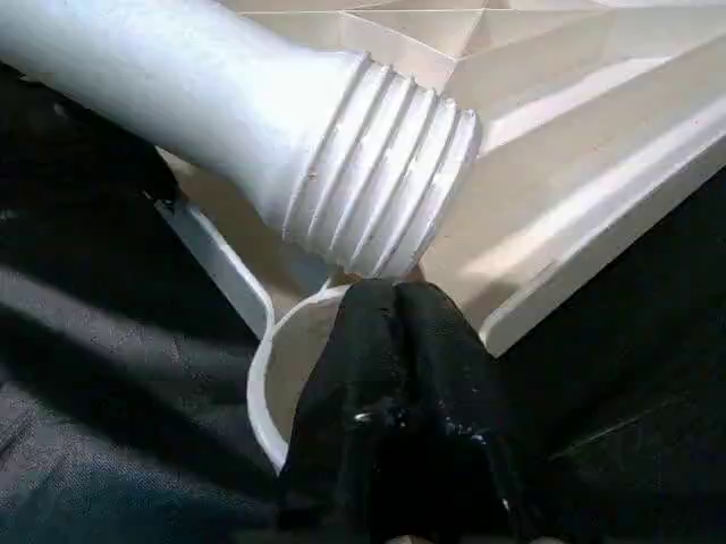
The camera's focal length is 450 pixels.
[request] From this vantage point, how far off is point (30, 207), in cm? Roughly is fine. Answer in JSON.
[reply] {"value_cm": 23}
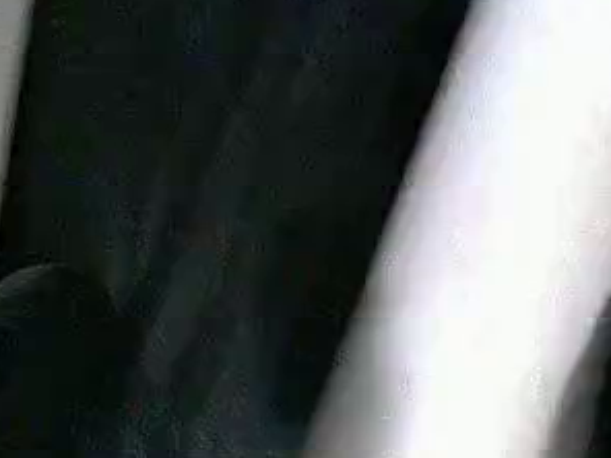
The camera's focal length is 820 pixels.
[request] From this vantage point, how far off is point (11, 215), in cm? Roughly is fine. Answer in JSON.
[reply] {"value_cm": 15}
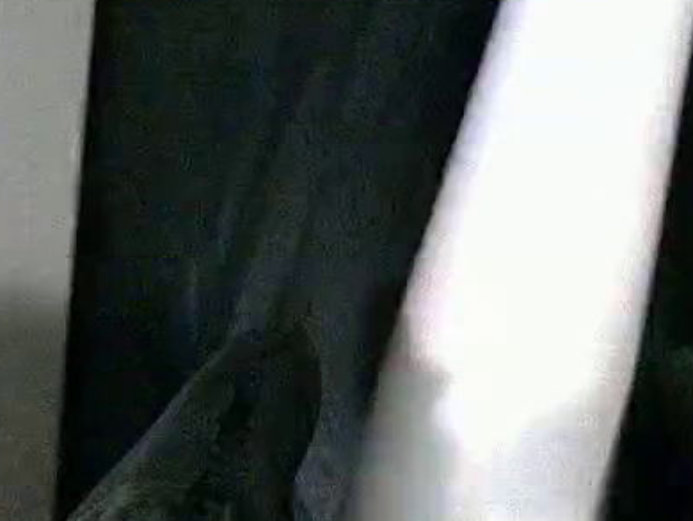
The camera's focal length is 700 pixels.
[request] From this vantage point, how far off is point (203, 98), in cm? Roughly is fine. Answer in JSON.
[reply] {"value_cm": 16}
